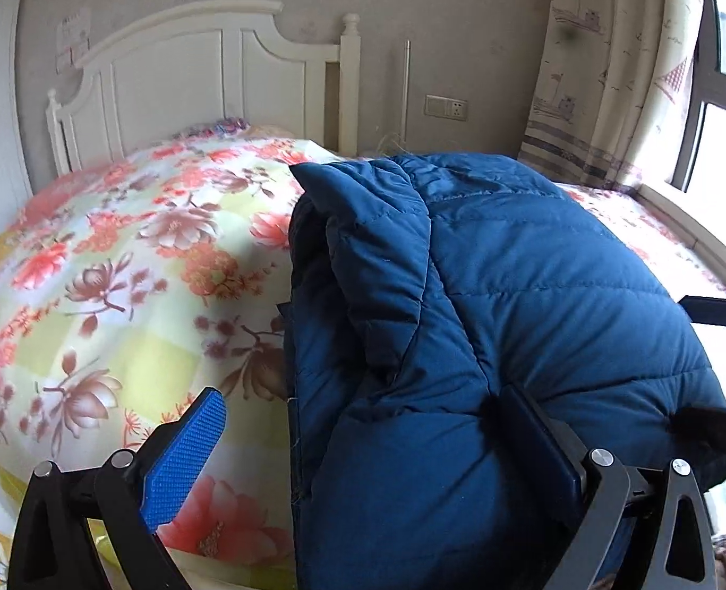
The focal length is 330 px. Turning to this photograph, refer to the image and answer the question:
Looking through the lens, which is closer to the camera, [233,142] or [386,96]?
[233,142]

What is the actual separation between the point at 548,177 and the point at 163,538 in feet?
3.961

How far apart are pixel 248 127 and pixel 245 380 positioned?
1038 millimetres

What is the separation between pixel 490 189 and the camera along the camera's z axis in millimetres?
194

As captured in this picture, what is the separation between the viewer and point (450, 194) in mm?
187

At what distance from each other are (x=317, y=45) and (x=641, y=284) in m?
1.211

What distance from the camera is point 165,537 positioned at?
0.105 m

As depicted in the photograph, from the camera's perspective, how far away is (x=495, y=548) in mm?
61

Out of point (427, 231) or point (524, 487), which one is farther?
point (427, 231)

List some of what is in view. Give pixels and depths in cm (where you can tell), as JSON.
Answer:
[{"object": "floral quilt", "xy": [136, 278], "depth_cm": 20.0}, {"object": "curtain", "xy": [604, 65]}]

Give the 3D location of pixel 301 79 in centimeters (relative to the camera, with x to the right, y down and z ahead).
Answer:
(-21.9, -77.8, 98.8)

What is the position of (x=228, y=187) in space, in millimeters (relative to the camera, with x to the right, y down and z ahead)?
(-151, -120, 332)

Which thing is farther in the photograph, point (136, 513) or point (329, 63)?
point (329, 63)

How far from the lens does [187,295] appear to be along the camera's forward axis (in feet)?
0.681

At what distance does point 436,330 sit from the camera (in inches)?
4.61

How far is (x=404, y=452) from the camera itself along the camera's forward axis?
89 mm

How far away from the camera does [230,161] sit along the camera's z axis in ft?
1.277

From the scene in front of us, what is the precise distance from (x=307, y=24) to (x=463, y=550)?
1344 millimetres
